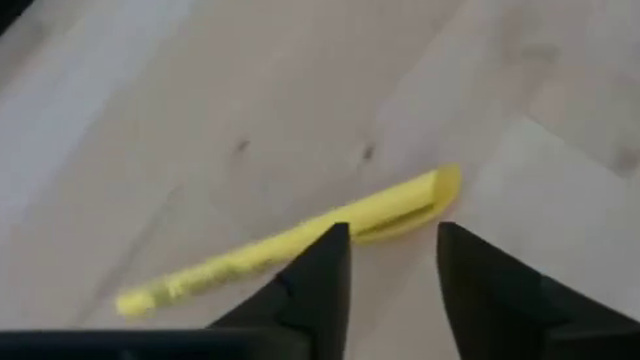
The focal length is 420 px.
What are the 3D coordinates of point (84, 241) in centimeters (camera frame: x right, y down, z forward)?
(-9.4, 2.5, 17.9)

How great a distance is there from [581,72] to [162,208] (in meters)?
0.177

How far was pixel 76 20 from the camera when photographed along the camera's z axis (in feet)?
0.653

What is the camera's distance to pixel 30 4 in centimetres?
20.4

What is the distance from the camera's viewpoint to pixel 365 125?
6.65 inches

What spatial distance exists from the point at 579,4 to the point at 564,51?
0.022m

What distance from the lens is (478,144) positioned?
0.160 metres

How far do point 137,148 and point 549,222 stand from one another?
167 mm

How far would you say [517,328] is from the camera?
0.062 m

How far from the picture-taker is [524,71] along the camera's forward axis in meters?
0.163

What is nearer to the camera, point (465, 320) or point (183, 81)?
point (465, 320)

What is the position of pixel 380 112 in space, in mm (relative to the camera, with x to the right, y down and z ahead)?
(25, -27, 169)

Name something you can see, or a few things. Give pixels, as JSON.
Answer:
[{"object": "yellow pen", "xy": [291, 245]}]

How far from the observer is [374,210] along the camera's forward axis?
157 mm

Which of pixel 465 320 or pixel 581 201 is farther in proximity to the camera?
pixel 581 201

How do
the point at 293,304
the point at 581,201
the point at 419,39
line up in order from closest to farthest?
the point at 293,304 < the point at 581,201 < the point at 419,39

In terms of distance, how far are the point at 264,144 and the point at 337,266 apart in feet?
0.335

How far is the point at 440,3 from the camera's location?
0.173m
